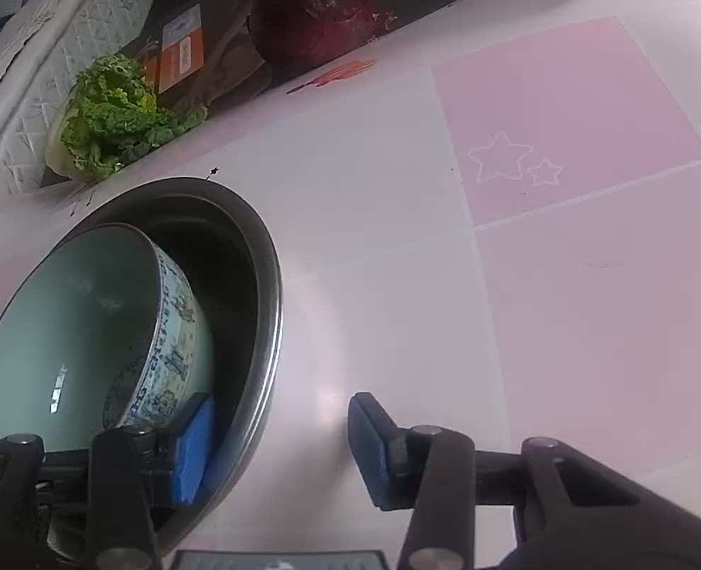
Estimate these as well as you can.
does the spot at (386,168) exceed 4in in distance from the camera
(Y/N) Y
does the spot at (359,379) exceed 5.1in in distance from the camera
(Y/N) Y
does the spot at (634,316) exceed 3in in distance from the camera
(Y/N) Y
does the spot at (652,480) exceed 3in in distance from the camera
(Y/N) Y
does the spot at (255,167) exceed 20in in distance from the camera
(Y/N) N
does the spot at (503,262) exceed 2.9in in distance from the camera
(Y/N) Y
